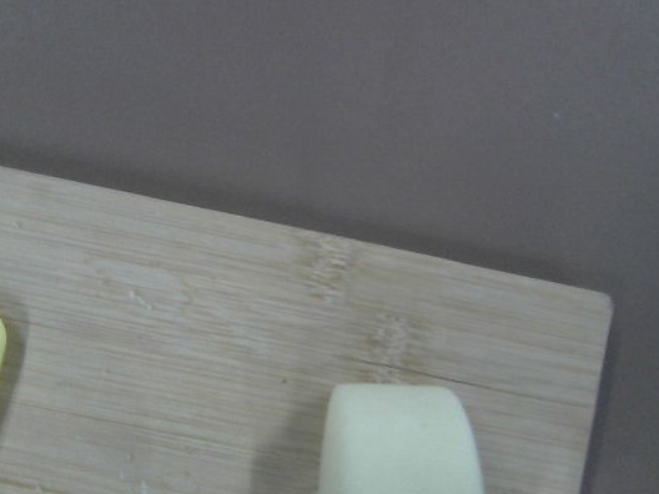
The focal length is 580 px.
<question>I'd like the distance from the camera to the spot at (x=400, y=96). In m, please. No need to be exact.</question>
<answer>About 0.19 m</answer>
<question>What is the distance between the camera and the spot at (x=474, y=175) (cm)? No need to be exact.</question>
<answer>About 19 cm</answer>
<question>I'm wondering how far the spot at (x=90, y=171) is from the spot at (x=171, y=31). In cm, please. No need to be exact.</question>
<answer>About 5 cm</answer>
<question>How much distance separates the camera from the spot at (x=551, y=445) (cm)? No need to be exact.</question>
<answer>About 17 cm</answer>
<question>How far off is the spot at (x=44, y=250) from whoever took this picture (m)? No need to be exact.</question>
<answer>About 0.16 m</answer>
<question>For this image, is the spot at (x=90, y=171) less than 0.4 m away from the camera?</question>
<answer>Yes</answer>
